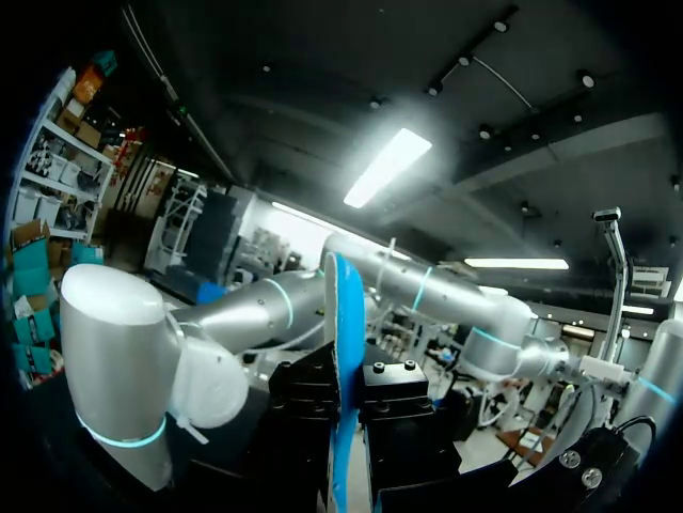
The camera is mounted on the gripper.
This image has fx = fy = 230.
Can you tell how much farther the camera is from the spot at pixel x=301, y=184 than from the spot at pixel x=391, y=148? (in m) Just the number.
2.64

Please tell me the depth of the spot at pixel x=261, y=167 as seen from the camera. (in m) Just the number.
4.24

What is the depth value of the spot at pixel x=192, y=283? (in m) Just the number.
1.45

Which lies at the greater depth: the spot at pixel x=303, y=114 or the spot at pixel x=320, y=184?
spot at pixel x=320, y=184

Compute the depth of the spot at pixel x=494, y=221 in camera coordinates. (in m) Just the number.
2.79

